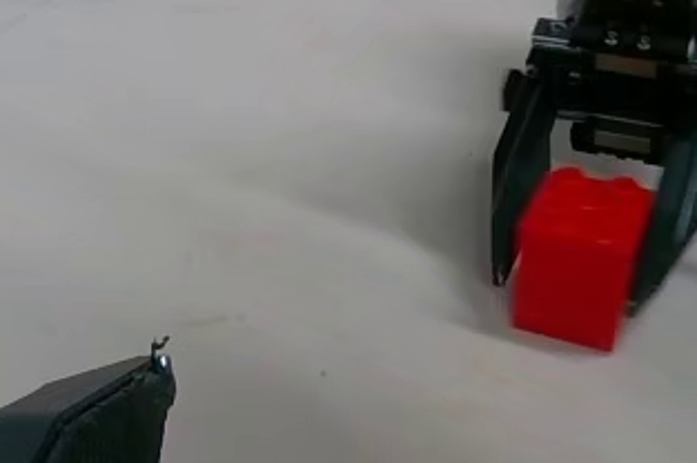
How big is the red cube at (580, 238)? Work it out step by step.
True size ≈ 4.6 cm
Endpoints: (553, 338), (597, 179)
Size in the image = √((597 - 553)² + (338 - 179)²) = 165 px
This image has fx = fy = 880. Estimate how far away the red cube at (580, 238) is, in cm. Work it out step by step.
Depth = focal length · true size / size in the image = 880 · 4.6 / 165 = 24.5 cm
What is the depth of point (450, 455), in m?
0.222
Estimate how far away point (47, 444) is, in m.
0.074
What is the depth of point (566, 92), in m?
0.283
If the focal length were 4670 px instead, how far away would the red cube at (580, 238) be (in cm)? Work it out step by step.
Depth = focal length · true size / size in the image = 4670 · 4.6 / 165 = 130.2 cm
